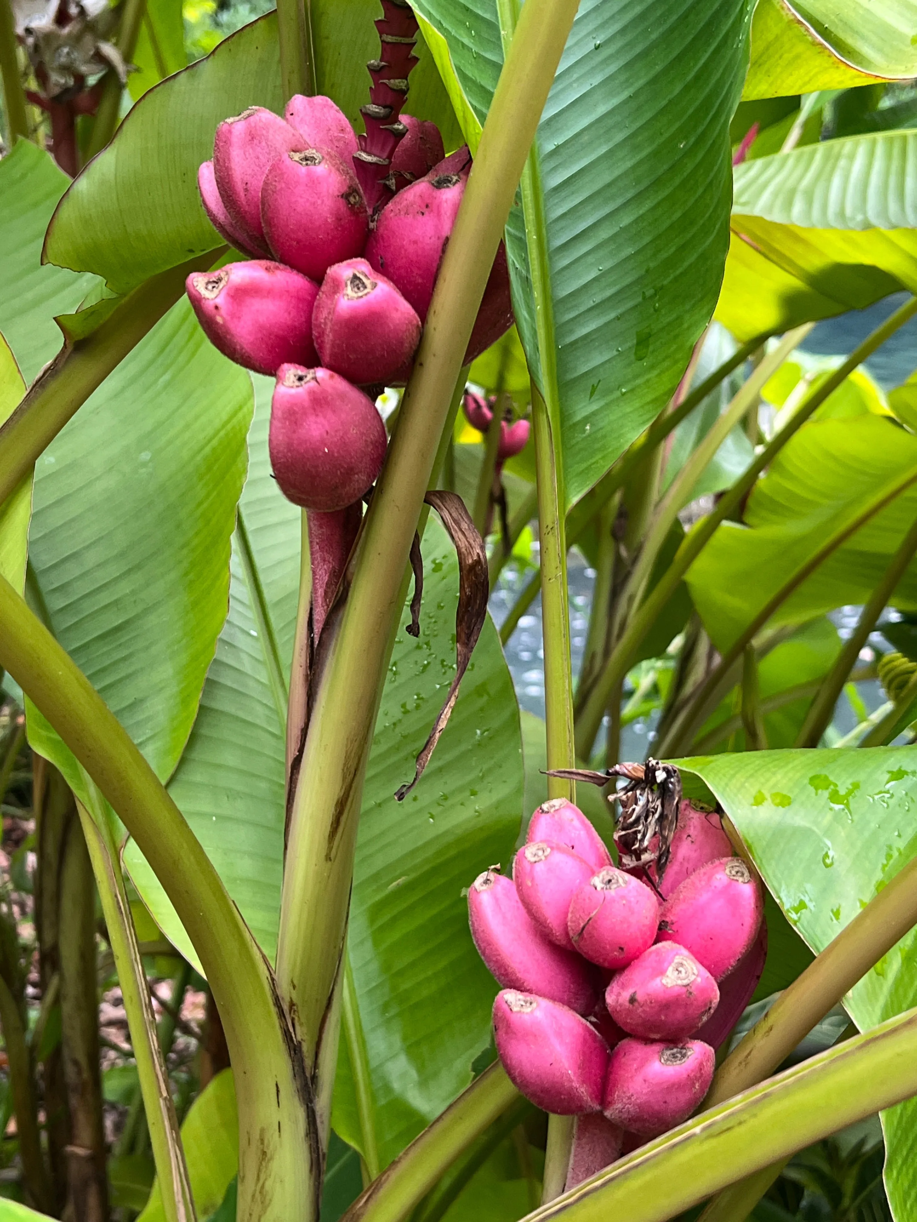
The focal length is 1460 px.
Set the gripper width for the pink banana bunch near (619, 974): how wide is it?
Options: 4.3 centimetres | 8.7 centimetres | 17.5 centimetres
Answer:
8.7 centimetres
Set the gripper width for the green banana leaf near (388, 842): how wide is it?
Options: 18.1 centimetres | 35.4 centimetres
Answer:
18.1 centimetres
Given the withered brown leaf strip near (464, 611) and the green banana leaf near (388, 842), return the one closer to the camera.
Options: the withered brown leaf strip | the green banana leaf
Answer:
the withered brown leaf strip
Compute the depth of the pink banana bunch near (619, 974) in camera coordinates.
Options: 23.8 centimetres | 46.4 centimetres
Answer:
46.4 centimetres
